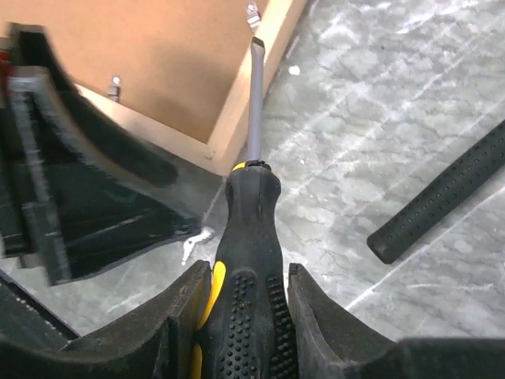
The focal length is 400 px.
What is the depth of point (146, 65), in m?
0.29
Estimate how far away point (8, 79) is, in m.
0.16
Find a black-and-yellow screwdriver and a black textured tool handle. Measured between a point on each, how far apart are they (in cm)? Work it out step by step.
Black-and-yellow screwdriver: pixel (245, 360), depth: about 9.8 cm
Black textured tool handle: pixel (474, 168), depth: about 21.4 cm
Offset across the image: about 13.3 cm
Depth offset = 21.4 - 9.8 = 11.6 cm
Total distance = sqrt(offset across the image^2 + depth offset^2) = sqrt(13.3^2 + 11.6^2) = 17.6 cm
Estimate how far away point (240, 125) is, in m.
0.26
